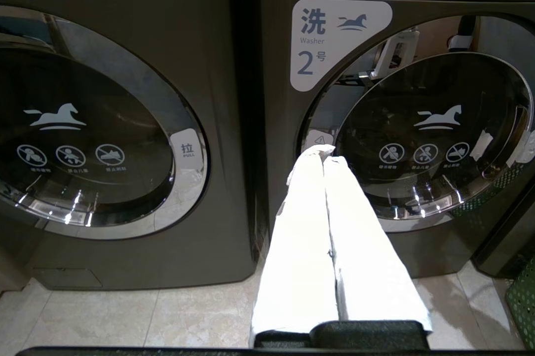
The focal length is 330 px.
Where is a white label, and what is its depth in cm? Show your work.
Location: (185, 139)
Opposite edges: (174, 153), (200, 147)
Apparent size = √((200 - 174)² + (153 - 147)²) = 27 px
Actual size ≈ 5.5 cm
Distance = focal length · actual size / apparent size = 330 · 5.5 / 27 = 67.2 cm
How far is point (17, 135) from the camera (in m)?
0.632
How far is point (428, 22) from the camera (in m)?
0.509
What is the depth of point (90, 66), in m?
0.541
